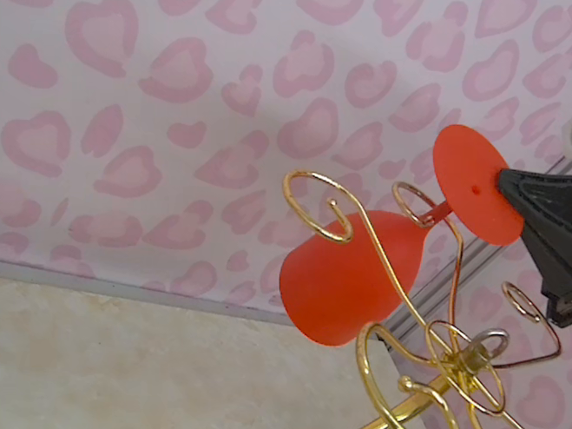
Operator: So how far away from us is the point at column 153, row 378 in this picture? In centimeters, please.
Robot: 59.1 centimeters
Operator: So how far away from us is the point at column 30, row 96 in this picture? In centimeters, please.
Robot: 50.8 centimeters
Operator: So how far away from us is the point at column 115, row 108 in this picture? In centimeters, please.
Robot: 54.2 centimeters
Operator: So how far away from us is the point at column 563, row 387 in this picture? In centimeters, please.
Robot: 78.9 centimeters
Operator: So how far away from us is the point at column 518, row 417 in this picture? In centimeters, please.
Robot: 82.2 centimeters
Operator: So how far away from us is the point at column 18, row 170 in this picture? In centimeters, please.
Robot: 54.7 centimeters
